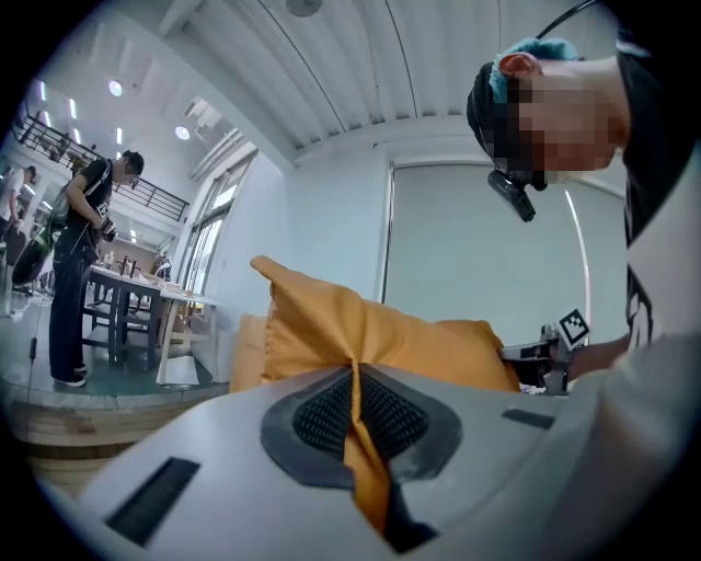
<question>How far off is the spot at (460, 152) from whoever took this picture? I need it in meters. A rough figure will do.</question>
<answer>~1.11 m</answer>
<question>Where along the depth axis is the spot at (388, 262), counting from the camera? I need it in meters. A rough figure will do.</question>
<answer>~1.22 m</answer>
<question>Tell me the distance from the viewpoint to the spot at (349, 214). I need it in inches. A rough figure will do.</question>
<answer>~49 in</answer>
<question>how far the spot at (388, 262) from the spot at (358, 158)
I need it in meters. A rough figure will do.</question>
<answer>~1.07 m</answer>
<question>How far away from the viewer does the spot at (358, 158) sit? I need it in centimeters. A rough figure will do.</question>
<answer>~138 cm</answer>
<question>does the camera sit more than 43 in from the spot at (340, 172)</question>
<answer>yes</answer>
